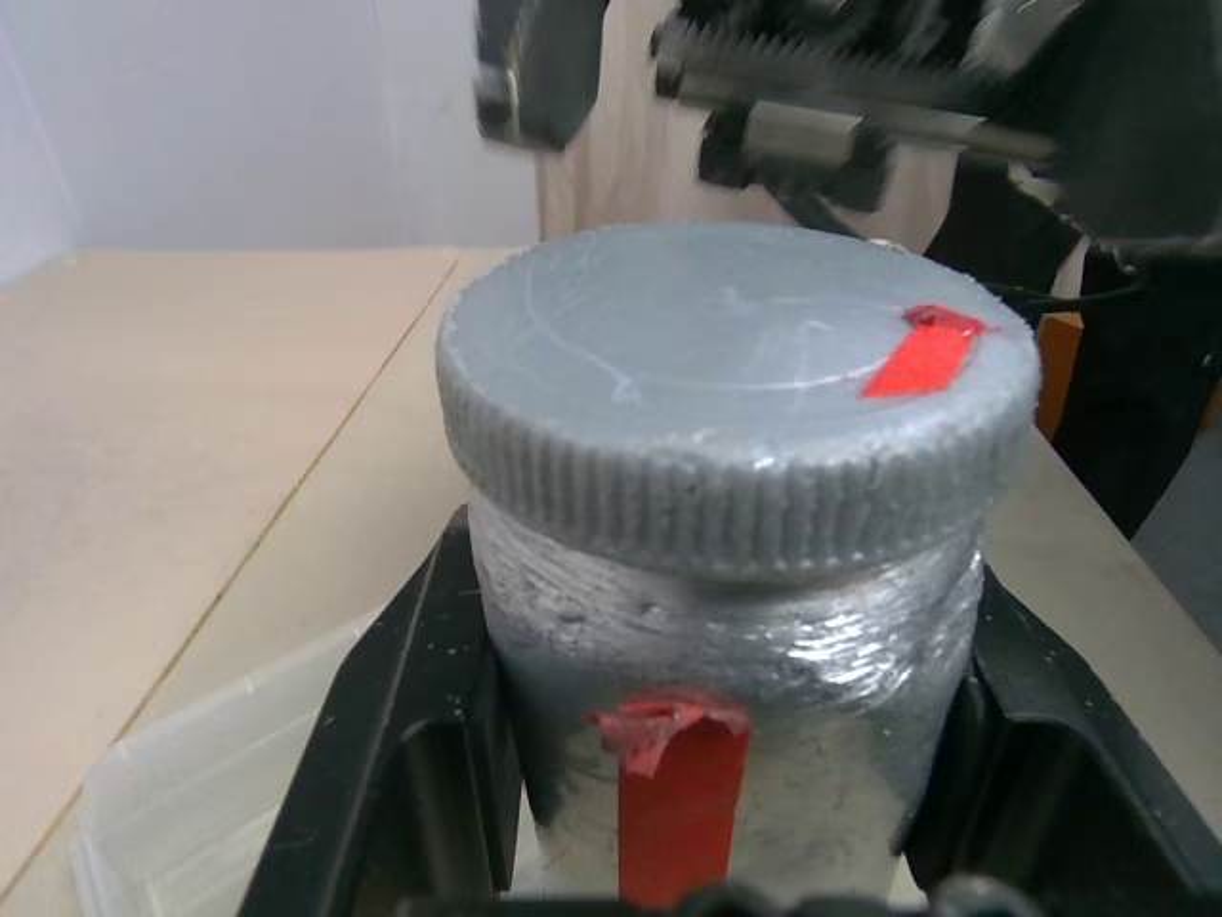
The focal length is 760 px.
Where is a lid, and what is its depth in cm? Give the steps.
Pixel: (736, 411)
Endpoints: (442, 402), (1032, 402)
Size in pixels = 1032 - 442 = 590 px
Real size ~ 4.3 cm
Depth = focal length * real size / size in pixels = 760 * 4.3 / 590 = 5.5 cm
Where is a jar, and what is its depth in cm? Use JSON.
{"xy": [736, 738], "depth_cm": 5.7}
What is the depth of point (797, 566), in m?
0.050
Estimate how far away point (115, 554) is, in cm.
33.4
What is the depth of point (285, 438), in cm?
40.4
